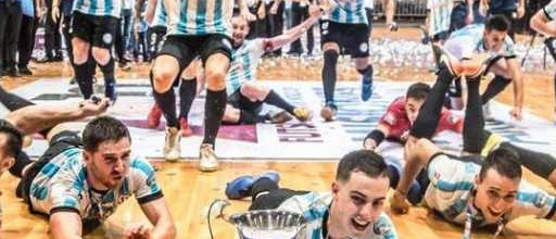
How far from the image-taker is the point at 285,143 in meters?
6.82

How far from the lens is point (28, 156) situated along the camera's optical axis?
5.61m

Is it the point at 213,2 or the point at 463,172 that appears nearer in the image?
the point at 463,172

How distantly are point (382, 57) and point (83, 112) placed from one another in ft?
36.7

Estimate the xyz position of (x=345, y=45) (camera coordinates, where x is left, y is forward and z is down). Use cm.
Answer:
(-61, 882, -66)

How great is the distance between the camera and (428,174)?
470cm

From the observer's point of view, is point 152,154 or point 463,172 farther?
point 152,154

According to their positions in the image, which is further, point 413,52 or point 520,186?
point 413,52

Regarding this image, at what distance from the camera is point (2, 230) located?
4435mm

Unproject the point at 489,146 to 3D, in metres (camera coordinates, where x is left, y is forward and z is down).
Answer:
(-1.15, 5.40, 0.15)

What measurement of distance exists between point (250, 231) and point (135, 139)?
435 centimetres

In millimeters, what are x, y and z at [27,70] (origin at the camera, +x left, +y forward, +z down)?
(3066, 11878, -607)

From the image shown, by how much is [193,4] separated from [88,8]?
6.41ft

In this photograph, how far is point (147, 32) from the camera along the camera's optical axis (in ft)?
47.5

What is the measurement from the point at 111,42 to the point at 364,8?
2263 millimetres

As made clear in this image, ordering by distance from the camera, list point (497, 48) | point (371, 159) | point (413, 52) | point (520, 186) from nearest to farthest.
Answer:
point (371, 159)
point (520, 186)
point (497, 48)
point (413, 52)

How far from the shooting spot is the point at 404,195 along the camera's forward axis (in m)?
4.91

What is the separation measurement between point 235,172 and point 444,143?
68.9 inches

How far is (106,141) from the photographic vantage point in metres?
3.86

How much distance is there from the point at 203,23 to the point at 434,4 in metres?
7.22

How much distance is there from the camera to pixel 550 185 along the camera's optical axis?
5682mm

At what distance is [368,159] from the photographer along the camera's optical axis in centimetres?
313

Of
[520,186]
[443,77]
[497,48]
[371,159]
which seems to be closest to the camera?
[371,159]
